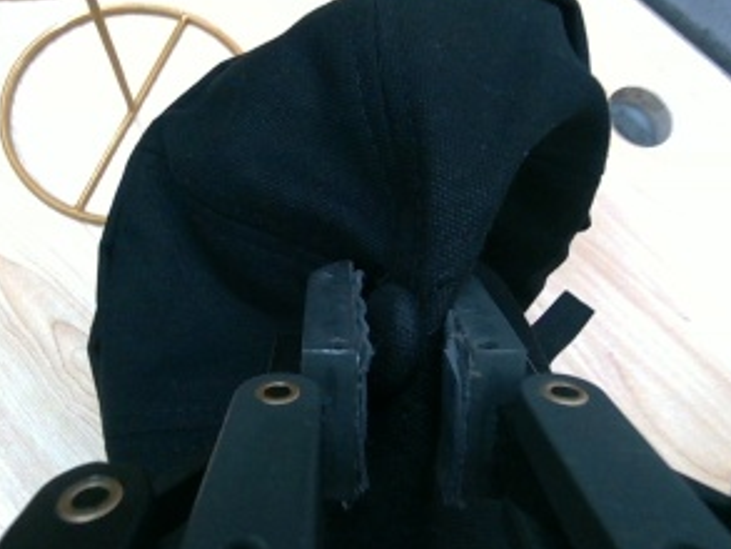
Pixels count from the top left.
If I'm looking through this camera, how far away is the stand @ column 130, row 113?
Answer: About 0.330 metres.
In this picture, how far from the camera is the spot @ column 639, row 116?
Answer: Its depth is about 0.394 metres.
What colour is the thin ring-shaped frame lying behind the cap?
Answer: Gold
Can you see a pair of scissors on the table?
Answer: No, there are no scissors.
Which lies at the greater depth: the surface at column 664, row 148 or the surface at column 562, row 432?
Answer: Looks like the surface at column 664, row 148.
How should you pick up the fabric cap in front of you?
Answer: Pinch it gently, without crushing its shape.
